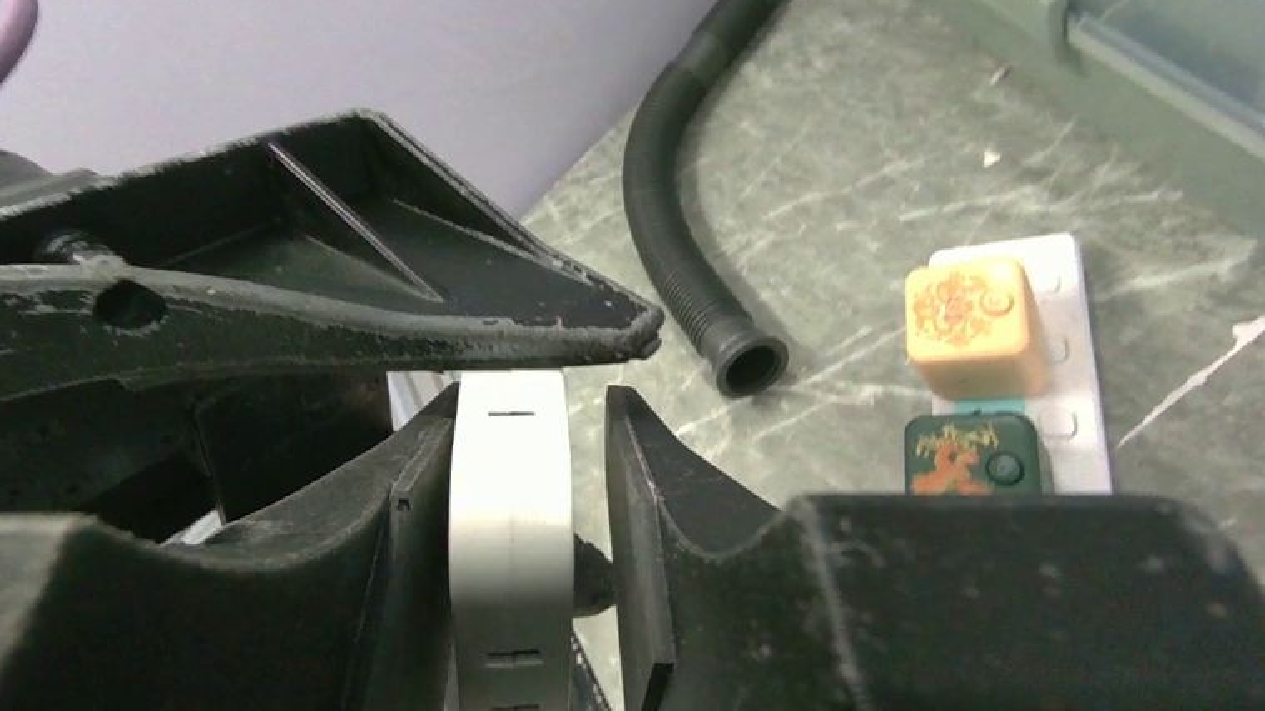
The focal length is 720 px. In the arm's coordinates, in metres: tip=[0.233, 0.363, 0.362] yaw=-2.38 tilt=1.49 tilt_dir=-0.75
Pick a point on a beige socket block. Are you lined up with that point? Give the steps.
Beige socket block: at (972, 318)
Going straight down, the gripper lands at: (544, 398)
Error right in the picture ≈ 0.073 m
Error up in the picture ≈ 0.130 m
Picture right, in the arm's axes = (cos(yaw), sin(yaw)) = (cos(-2.38), sin(-2.38)) = (-0.724, -0.690)
Picture up, in the arm's axes = (-sin(yaw), cos(yaw)) = (0.690, -0.724)
Move = error right × picture right + error up × picture up = 0.073 × (-0.724, -0.690) + 0.130 × (0.690, -0.724) = (0.037, -0.144) m
New position = tip + move = (0.233, 0.363) + (0.037, -0.144) = (0.270, 0.219) m
Distance to move = √(0.037² + (-0.144)²) = 0.149 m
Lined up (within 0.02 m)? 0.149 ≥ 0.02, so no
